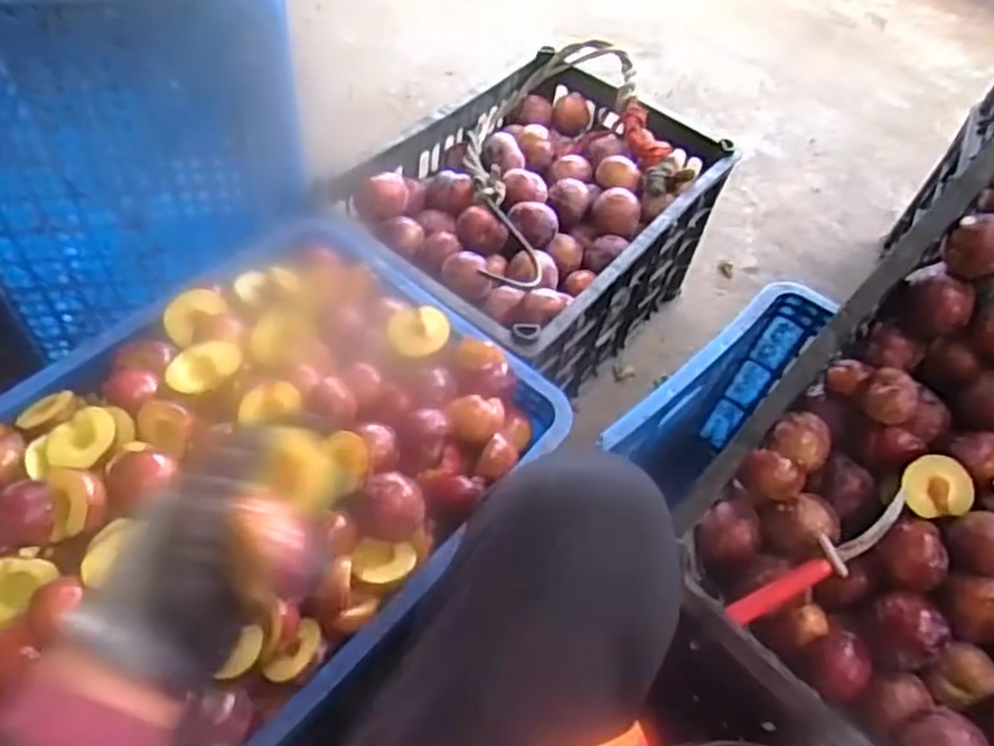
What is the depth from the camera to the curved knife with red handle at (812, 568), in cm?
61.2
